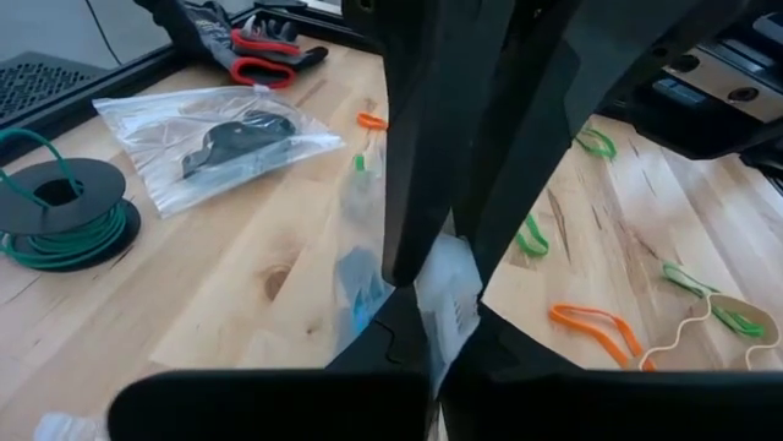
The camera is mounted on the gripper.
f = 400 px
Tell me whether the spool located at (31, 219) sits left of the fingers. yes
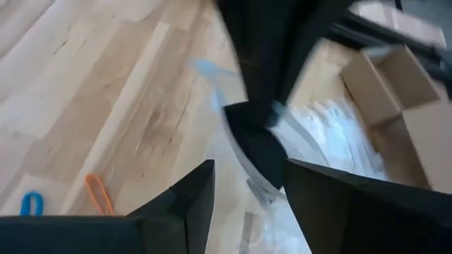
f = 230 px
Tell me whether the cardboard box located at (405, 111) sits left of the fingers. no
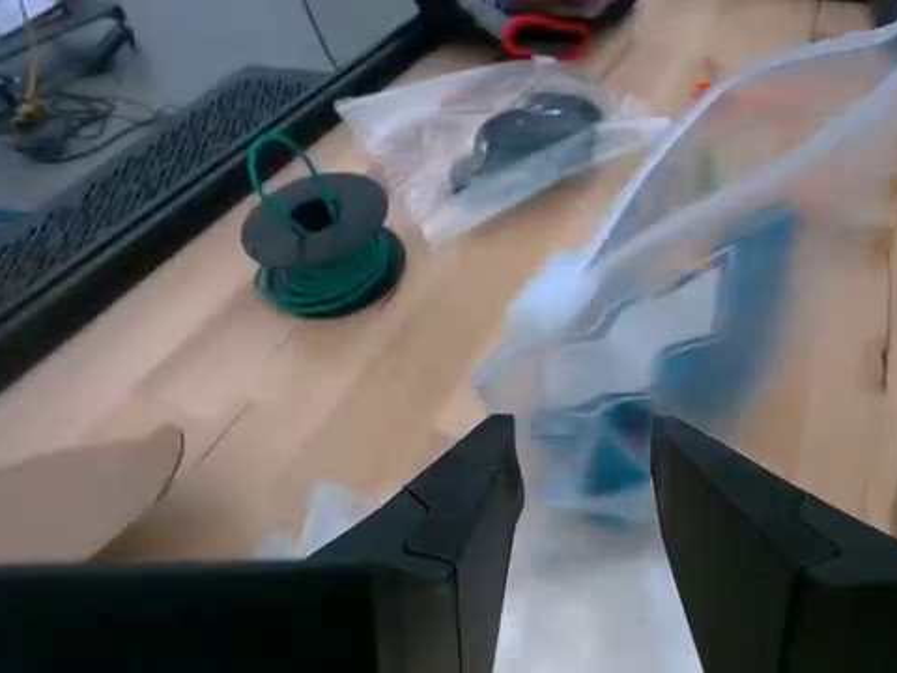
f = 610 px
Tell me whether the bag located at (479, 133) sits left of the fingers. yes
